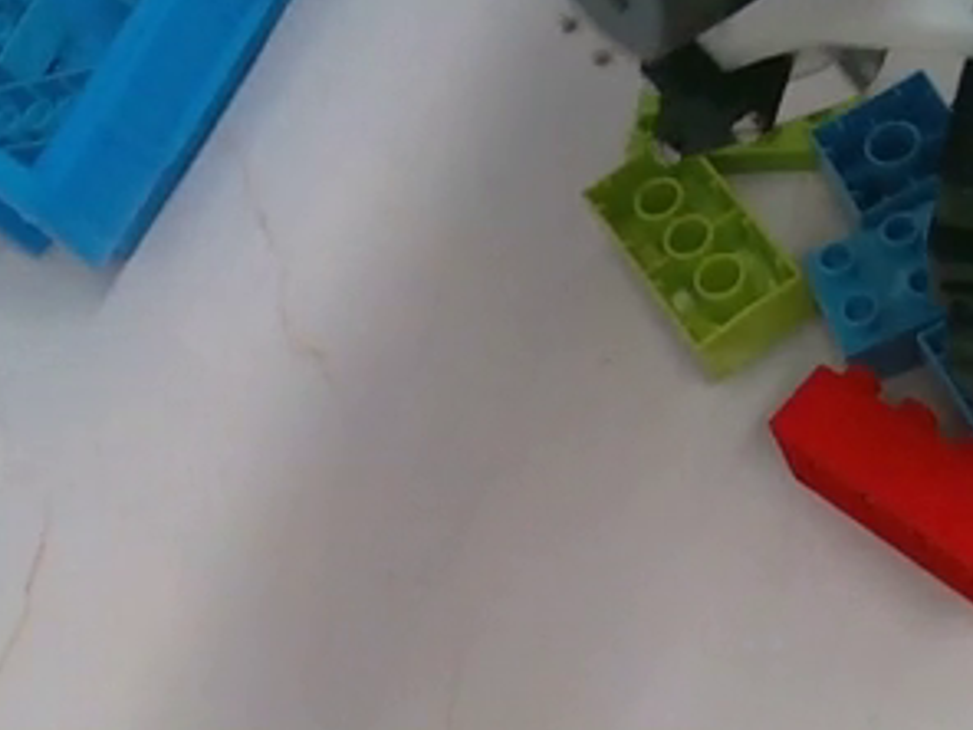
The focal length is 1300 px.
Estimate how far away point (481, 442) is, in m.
0.364
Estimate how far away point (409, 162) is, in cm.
41.4
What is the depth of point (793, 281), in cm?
31.6
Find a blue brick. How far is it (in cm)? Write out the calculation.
Position in the image: (869, 281)
Opposite edges: (868, 233), (886, 373)
Span in pixels = sqrt((886 - 868)^2 + (373 - 233)^2) = 141 px
Actual span ≈ 3.5 cm
Depth = focal length * actual span / span in pixels = 1300 * 3.5 / 141 = 32.3 cm
